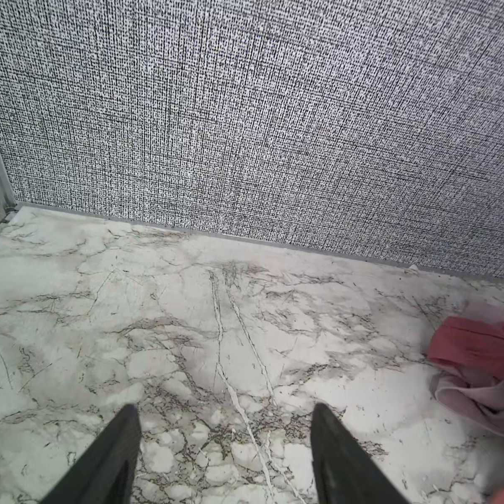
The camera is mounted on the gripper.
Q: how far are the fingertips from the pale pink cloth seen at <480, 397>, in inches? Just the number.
17.1
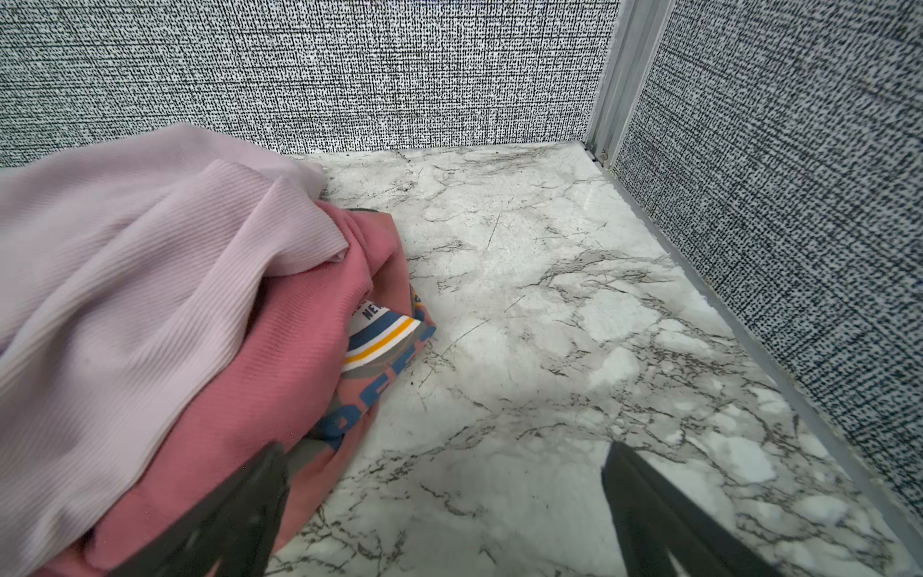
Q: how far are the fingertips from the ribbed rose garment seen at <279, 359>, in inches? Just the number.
2.8
